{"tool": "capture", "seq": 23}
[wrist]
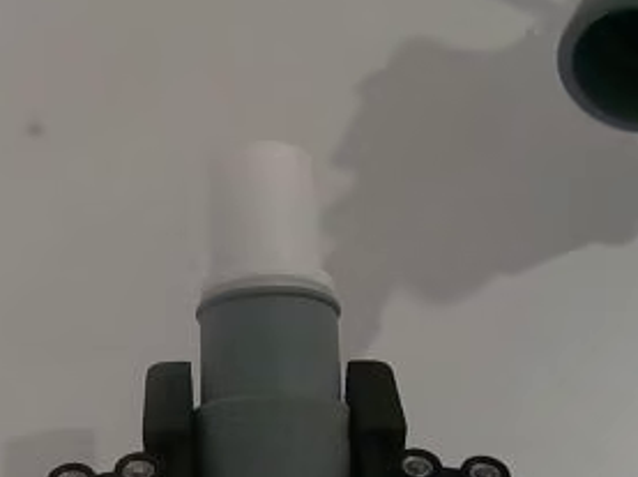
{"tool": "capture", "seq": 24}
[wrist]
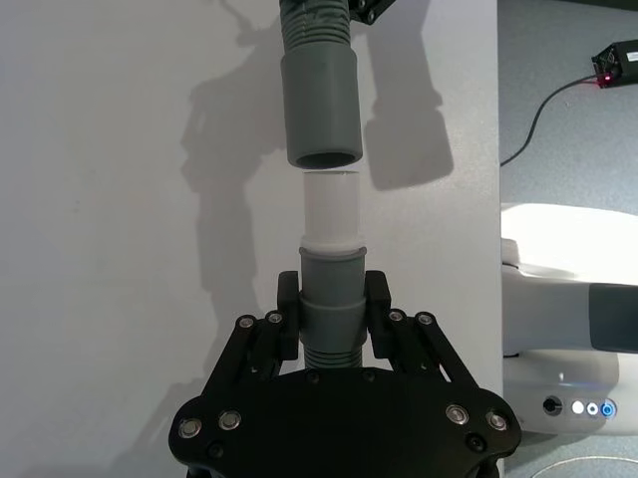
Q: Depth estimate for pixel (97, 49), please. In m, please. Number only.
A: 0.243
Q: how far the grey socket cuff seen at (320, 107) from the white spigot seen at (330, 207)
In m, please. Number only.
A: 0.039
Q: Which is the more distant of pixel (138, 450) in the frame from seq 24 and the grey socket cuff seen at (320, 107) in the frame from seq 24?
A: pixel (138, 450) in the frame from seq 24
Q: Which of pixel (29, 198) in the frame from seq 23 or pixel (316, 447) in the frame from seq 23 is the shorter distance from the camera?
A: pixel (316, 447) in the frame from seq 23
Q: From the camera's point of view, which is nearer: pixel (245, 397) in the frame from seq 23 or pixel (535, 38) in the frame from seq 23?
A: pixel (245, 397) in the frame from seq 23
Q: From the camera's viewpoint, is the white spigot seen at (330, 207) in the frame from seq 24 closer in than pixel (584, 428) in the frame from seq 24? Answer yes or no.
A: Yes.
